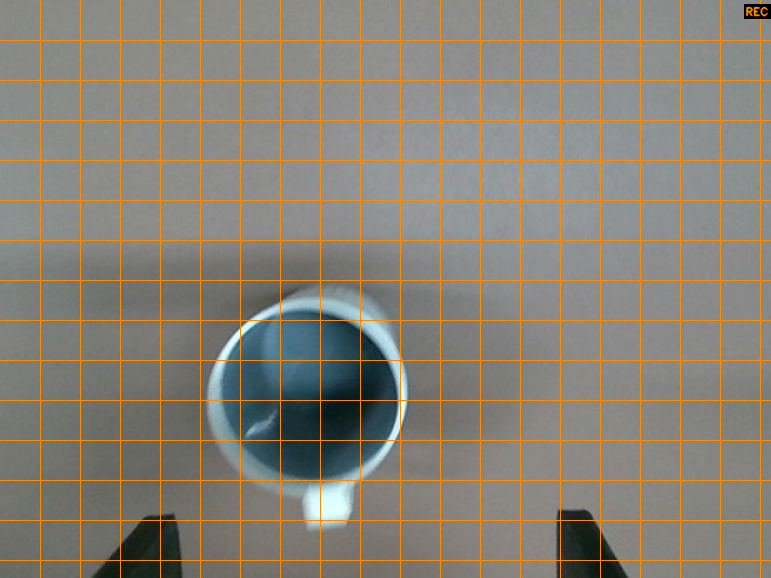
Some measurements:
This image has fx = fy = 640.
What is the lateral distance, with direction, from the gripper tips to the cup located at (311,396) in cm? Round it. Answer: 4 centimetres to the left
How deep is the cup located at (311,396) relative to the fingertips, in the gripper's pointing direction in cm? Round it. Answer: About 19 centimetres
